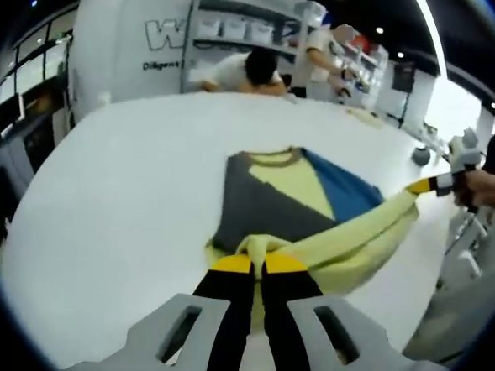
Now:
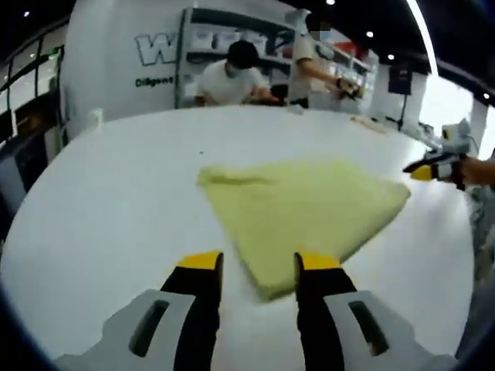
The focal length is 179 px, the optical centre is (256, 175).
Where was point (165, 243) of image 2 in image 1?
[161, 187]
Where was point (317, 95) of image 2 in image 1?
[315, 85]
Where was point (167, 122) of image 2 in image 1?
[171, 105]
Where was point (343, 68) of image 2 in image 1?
[349, 61]
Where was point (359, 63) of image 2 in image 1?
[366, 58]
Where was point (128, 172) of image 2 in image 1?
[138, 144]
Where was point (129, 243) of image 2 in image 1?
[136, 187]
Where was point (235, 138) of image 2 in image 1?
[227, 120]
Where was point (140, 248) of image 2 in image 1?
[144, 189]
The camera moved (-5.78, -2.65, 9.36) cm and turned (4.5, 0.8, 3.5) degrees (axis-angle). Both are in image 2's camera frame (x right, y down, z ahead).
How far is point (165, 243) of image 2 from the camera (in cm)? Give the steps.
Match in image 1: (161, 187)
Lens distortion: too large to triangulate
Estimated depth ~ 17.4 cm
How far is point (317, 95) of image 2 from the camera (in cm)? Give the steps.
Match in image 1: (315, 85)
Lens distortion: too large to triangulate
Estimated depth ~ 133.8 cm
